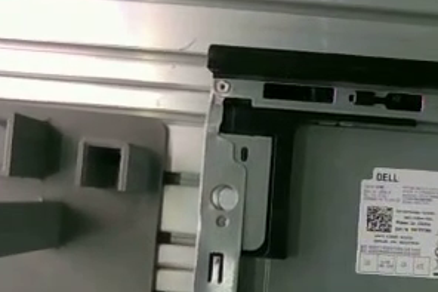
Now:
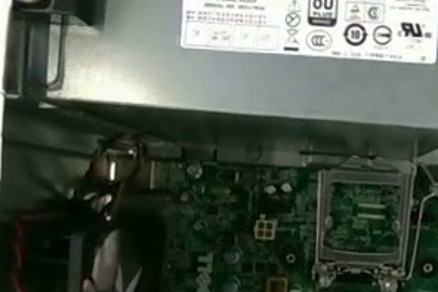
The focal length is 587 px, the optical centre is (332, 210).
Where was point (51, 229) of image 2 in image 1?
out of view
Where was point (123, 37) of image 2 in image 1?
[312, 266]
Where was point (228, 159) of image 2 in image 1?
hidden
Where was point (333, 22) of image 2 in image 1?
out of view
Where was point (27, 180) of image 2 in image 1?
out of view
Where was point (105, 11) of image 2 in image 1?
[298, 246]
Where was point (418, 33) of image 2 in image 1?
out of view
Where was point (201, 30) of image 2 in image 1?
[372, 260]
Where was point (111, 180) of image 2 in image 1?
out of view
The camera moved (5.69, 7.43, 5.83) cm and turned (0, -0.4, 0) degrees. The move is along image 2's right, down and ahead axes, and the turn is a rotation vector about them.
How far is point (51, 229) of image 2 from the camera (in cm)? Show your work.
Match in image 1: out of view, so can't triangulate
Depth by eye: about 18.6 cm
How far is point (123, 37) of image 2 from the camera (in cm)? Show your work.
Match in image 1: (312, 266)
Lens distortion: small
Without the rotation = (312, 266) rotated by (0, 0.4, 0) degrees = (316, 266)
Parallax in y = 266 - 37 = 229 px
Pixels from centre = 266 - 210 = 56 px
Depth = (focal length * move down - pixels from centre * move ahead) / parallax = (587 * 7.43 - 56 * 5.83) / 229 = (4361.41 - 326.48) / 229 = 4034.93 / 229 = 17.6 cm
